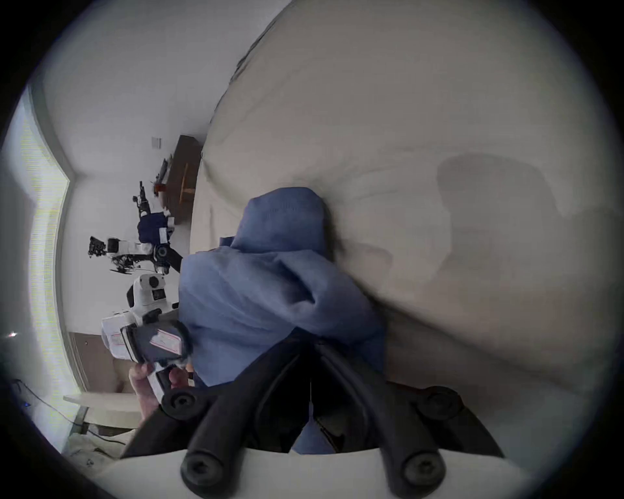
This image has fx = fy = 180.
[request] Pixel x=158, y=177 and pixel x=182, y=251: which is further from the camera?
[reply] pixel x=182, y=251
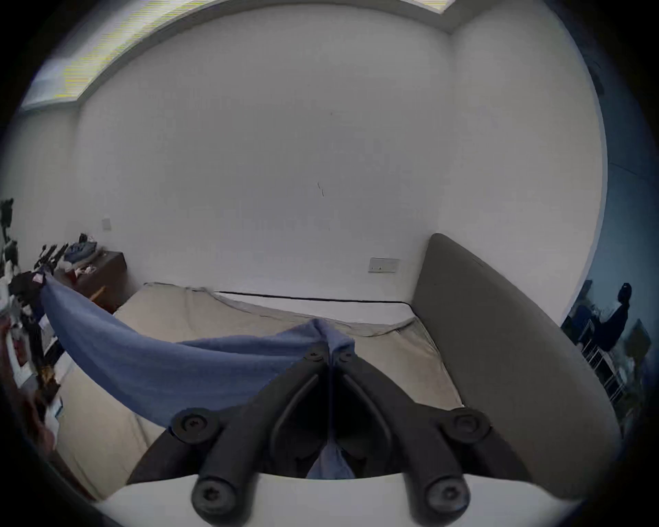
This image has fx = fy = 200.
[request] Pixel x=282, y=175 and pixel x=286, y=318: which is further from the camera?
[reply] pixel x=286, y=318
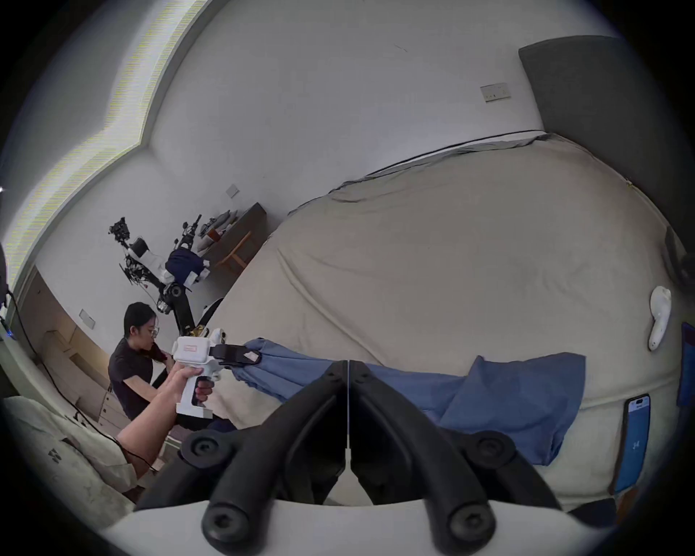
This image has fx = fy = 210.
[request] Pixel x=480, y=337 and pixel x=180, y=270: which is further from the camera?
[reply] pixel x=180, y=270
